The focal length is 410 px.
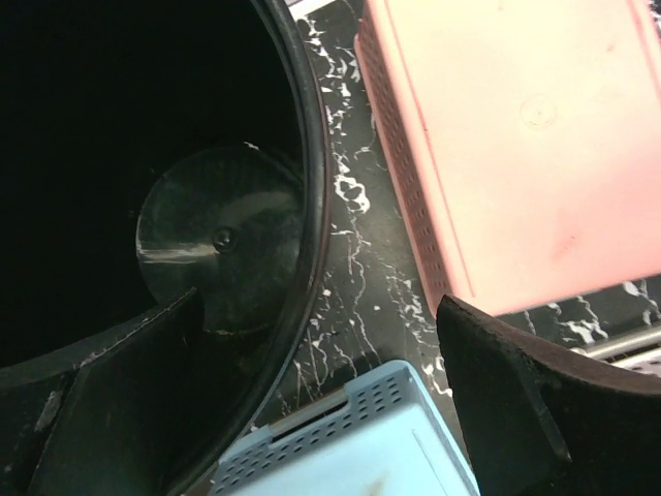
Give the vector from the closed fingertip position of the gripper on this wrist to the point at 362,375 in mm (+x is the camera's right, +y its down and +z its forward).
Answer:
(38, 96, 223)

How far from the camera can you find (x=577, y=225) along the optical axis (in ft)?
0.932

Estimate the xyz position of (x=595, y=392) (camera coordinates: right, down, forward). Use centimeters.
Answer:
(4.1, 2.1, 6.1)

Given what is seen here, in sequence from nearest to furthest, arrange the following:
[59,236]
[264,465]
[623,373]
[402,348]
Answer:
[623,373] < [59,236] < [264,465] < [402,348]

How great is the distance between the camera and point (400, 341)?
37.5 centimetres

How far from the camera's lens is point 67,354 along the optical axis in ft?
0.283

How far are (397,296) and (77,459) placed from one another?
12.73 inches

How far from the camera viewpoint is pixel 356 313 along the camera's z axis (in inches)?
14.92

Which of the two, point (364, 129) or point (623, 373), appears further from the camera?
point (364, 129)

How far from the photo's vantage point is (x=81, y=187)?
0.698 feet

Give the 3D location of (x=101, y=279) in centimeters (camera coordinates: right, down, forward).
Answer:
(-12.1, 1.6, 22.0)

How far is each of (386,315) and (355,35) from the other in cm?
26.6

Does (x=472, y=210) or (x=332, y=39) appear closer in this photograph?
(x=472, y=210)

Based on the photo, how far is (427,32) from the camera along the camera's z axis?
29.7cm

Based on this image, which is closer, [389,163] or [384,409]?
[384,409]

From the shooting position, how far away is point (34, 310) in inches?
7.43

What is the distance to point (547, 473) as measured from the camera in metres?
0.074

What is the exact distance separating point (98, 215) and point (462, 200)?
236 mm

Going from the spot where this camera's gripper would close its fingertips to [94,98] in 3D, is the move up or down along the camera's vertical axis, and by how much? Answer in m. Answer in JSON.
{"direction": "up", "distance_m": 0.093}

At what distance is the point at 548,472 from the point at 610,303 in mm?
360

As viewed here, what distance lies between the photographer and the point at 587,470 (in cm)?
6.5

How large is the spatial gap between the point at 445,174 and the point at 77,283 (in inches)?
9.62

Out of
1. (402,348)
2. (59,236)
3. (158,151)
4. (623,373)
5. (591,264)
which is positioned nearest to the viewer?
(623,373)

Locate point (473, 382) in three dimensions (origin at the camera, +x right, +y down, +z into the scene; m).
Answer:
(0.041, 0.036, 0.109)

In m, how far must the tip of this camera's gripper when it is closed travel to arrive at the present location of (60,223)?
0.149

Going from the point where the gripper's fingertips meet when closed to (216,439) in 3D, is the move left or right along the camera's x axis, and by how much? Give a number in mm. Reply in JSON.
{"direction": "left", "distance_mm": 27}

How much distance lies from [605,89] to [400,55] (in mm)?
148
